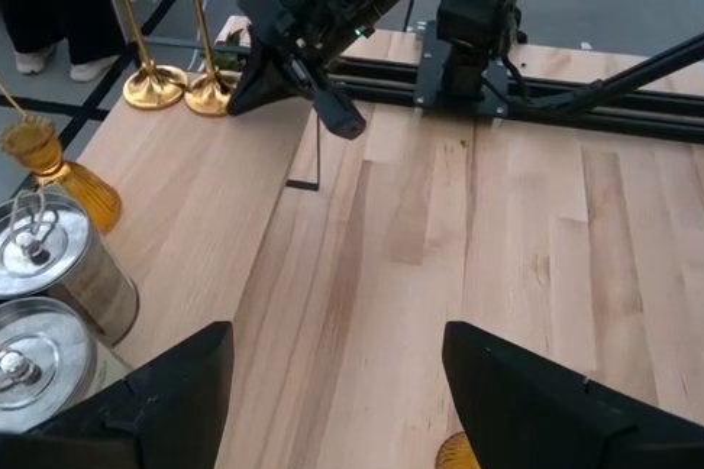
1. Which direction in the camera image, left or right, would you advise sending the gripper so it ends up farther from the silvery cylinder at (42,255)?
right
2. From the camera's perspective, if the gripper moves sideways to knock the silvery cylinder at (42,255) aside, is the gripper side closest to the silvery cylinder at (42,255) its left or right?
left
